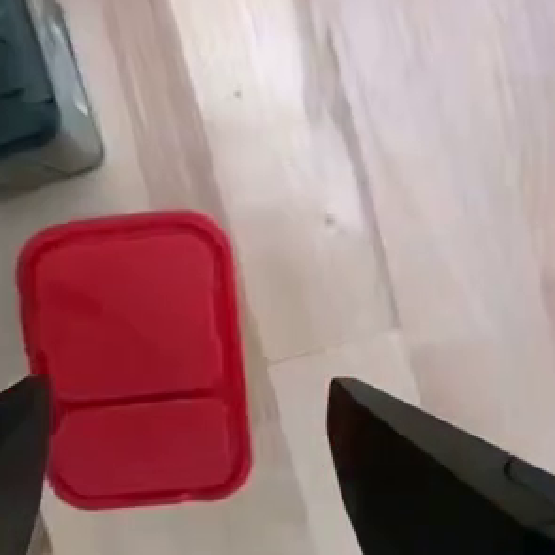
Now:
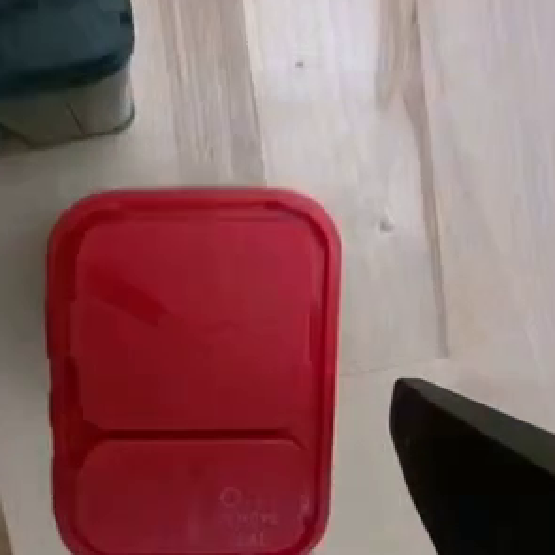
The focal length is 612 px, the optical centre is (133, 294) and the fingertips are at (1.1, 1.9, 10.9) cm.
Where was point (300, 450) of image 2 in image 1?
[220, 405]
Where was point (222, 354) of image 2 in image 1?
[151, 337]
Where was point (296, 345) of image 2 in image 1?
[203, 325]
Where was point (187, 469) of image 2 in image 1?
[135, 426]
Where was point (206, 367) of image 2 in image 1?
[140, 348]
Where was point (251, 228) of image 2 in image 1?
[161, 241]
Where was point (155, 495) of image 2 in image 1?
[114, 448]
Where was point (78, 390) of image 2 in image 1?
[49, 374]
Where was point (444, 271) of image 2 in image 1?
[387, 255]
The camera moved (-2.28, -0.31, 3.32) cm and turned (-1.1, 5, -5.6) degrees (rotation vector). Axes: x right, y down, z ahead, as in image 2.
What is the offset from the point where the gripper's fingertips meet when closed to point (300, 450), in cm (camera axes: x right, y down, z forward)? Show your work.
Same point in image 1: (220, 405)
Lens distortion: small
With the camera's turn undone = (220, 405) rotated by (1.1, -5, 5.6) degrees = (155, 397)
Disparity in x = 155 - 300 = -145 px
Pixels from centre = 155 - 133 = 22 px
Depth = (focal length * move right - pixels from centre * move ahead) / disparity = (612 * (-2.28) - 22 * 3.32) / (-145) = (-1395.36 - 73.04) / (-145) = -1468.4 / (-145) = 10.1 cm
Right of the camera = (x - centre x) * depth / focal length = (300 - 133) * 10.1 / 612 = 2.8 cm
Down from the camera = (y - centre y) * depth / focal length = (450 - 294) * 10.1 / 612 = 2.6 cm
From the fingertips = (right, down, depth) - fingertips = (2.8, 2.6, 10.1) - (1.1, 1.9, 10.9) = (1.7, 0.7, -0.8) cm
Would the fingertips close on that exact spot? yes
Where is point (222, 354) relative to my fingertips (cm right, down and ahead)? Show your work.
Same point in image 1: (151, 337)
Lens distortion: small
With the camera's turn undone = (151, 337) rotated by (1.1, -5, 5.6) degrees = (94, 324)
Disparity in x = 94 - 222 = -128 px
Pixels from centre = 94 - 133 = -39 px
Depth = (focal length * move right - pixels from centre * move ahead) / disparity = (612 * (-2.28) - (-39) * 3.32) / (-128) = (-1395.36 - (-129.48)) / (-128) = -1265.88 / (-128) = 9.9 cm
Right of the camera = (x - centre x) * depth / focal length = (222 - 133) * 9.9 / 612 = 1.4 cm
Down from the camera = (y - centre y) * depth / focal length = (354 - 294) * 9.9 / 612 = 1.0 cm
From the fingertips = (right, down, depth) - fingertips = (1.4, 1.0, 9.9) - (1.1, 1.9, 10.9) = (0.3, -0.9, -1.0) cm
Would the fingertips close on that exact spot? maybe
